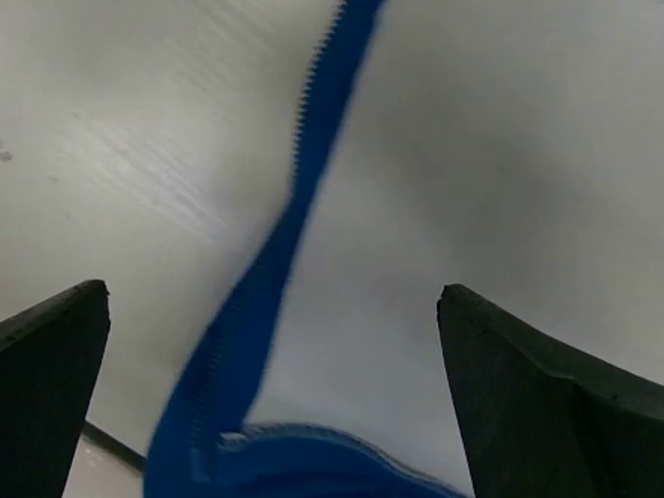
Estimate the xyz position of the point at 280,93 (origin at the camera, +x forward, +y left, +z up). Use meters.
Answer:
(0.192, 0.017, 0.052)

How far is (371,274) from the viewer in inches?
8.51

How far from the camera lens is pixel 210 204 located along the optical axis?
8.15 inches

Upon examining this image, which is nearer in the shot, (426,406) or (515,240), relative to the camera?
(515,240)

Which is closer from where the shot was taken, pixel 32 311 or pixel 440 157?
pixel 32 311

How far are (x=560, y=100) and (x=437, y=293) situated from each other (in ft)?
0.26

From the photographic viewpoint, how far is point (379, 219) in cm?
20.8

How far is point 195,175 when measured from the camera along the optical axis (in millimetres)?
203

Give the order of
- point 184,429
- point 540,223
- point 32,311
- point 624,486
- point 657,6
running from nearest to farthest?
point 624,486, point 32,311, point 657,6, point 540,223, point 184,429

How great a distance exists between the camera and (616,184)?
20.2 centimetres

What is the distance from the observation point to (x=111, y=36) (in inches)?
7.29

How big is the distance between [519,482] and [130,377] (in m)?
0.18

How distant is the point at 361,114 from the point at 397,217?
0.126 ft

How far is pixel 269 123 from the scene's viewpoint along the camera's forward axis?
0.20 meters

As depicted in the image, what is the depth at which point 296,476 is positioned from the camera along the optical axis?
9.56 inches

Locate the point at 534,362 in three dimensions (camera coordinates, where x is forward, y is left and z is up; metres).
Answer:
(0.096, -0.032, -0.018)

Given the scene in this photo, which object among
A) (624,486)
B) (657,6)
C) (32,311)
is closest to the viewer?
(624,486)

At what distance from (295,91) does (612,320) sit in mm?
142

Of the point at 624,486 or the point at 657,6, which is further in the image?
the point at 657,6

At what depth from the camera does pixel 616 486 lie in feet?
0.23

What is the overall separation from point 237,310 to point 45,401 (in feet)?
0.37

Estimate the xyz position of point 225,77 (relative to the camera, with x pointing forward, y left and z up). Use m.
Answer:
(0.190, 0.035, 0.057)

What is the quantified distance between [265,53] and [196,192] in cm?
5.4
